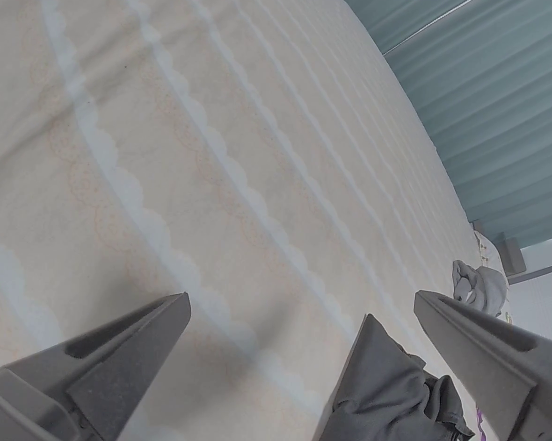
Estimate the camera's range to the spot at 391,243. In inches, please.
Roughly 13in.
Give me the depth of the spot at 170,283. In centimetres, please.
Roughly 13cm.
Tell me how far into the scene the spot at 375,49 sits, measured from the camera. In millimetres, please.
Roughly 906mm.
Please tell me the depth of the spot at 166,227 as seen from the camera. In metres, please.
Roughly 0.14m.
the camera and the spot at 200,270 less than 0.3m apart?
Yep.
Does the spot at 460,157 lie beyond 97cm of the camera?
Yep.
